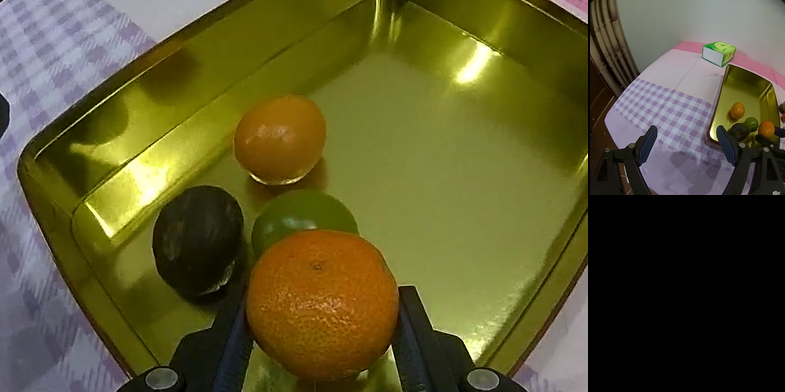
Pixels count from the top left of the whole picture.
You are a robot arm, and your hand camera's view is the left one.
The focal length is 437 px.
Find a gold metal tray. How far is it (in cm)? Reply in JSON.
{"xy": [530, 74], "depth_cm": 21.1}
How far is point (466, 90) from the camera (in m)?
0.206
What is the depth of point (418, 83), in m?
0.210
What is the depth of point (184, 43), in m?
0.171
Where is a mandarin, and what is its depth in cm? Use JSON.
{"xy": [280, 139], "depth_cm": 16.5}
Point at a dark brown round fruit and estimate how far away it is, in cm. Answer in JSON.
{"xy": [197, 241], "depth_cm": 13.6}
